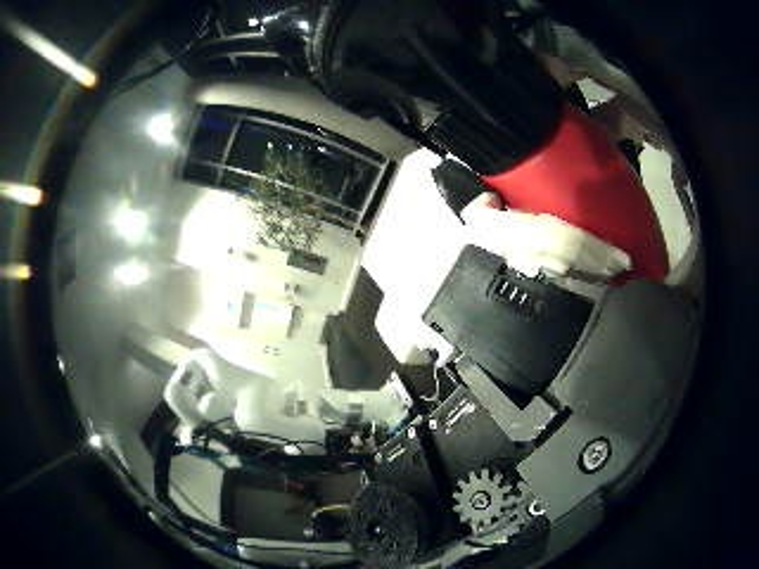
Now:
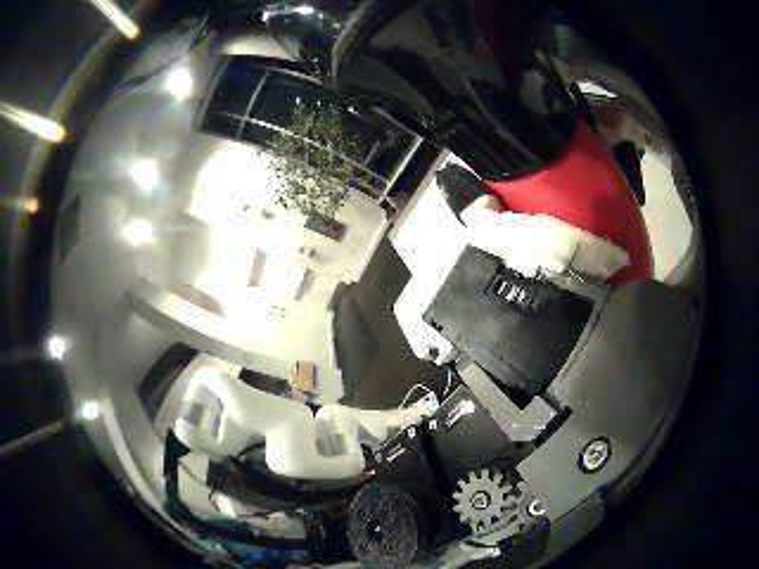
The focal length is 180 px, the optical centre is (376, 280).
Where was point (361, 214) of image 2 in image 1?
[338, 246]
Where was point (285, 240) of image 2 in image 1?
[270, 279]
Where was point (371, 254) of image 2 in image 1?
[353, 284]
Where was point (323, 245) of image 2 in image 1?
[307, 280]
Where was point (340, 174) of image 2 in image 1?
[314, 211]
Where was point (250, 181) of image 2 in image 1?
[232, 226]
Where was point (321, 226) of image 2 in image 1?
[302, 262]
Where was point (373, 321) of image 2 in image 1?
[362, 345]
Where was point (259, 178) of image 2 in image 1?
[240, 223]
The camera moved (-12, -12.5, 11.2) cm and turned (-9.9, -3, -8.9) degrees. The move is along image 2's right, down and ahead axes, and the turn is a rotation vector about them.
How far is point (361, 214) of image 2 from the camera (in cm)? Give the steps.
In image 1: (338, 246)
Lens distortion: small
Without the rotation = (338, 246) rotated by (9.9, 3, 8.9) degrees = (354, 208)
Parallax in x = 354 − 361 = -7 px, too small to triangulate
Estimated depth ≈ 310.4 cm
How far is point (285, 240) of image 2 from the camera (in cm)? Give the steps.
In image 1: (270, 279)
Lens distortion: too large to triangulate
Estimated depth ≈ 301.0 cm
